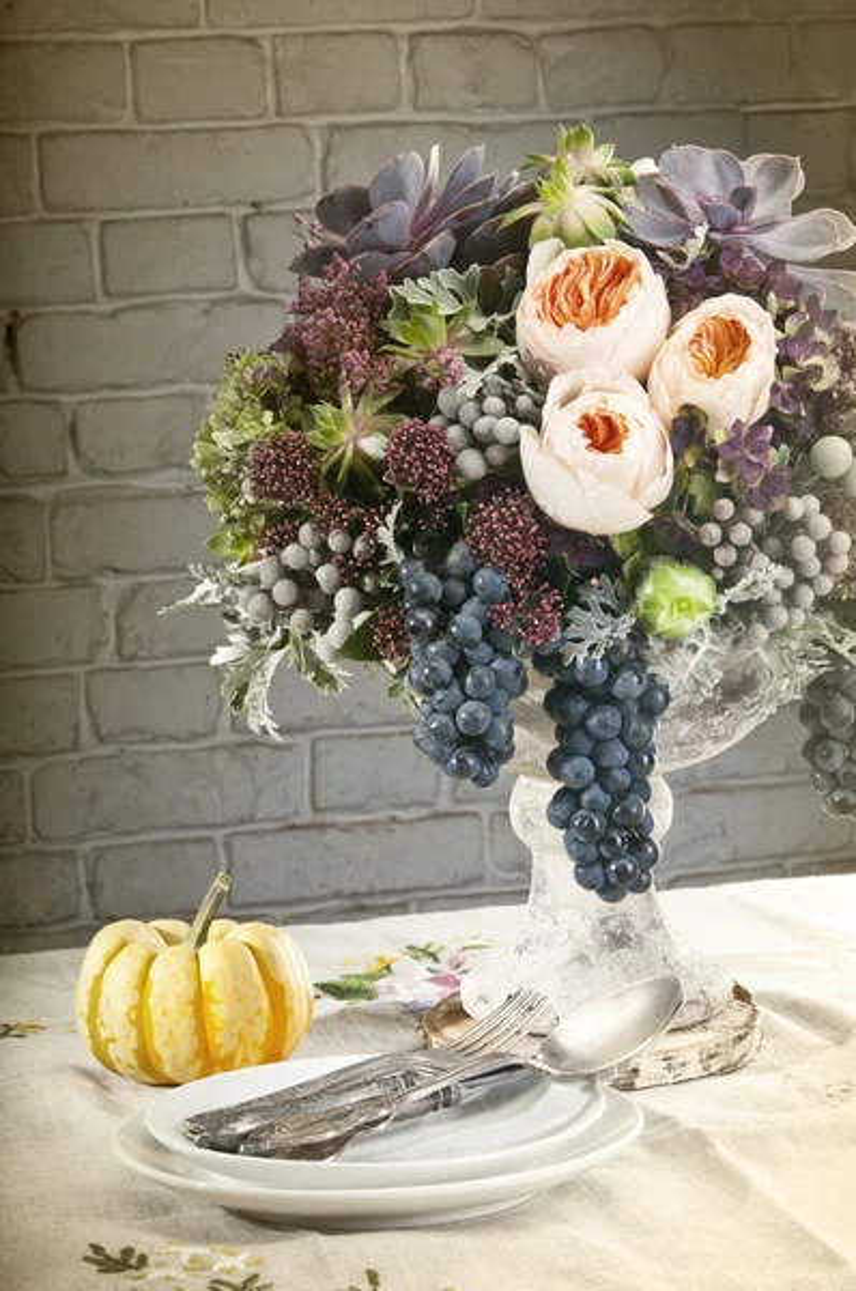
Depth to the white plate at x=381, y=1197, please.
111.8 cm.
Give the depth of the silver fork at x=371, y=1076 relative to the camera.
119.8 cm.
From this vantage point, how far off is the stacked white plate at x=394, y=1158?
116.2 cm.
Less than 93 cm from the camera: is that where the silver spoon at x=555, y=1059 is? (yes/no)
No.
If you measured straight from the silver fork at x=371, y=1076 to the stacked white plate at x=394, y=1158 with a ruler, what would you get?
4.8 cm.
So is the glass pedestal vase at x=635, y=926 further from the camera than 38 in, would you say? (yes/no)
Yes.
